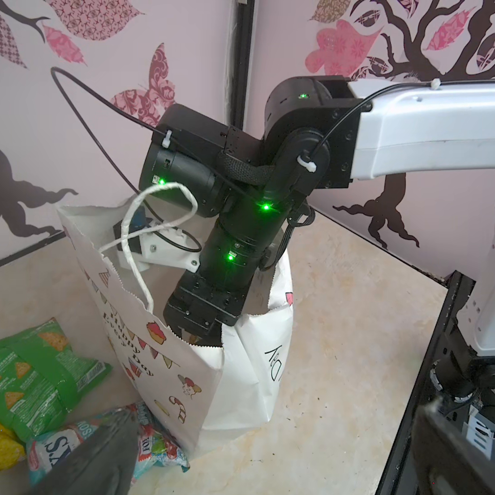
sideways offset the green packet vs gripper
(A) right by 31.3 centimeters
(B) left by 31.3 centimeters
B
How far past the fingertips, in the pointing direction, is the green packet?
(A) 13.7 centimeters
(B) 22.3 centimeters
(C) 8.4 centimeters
B
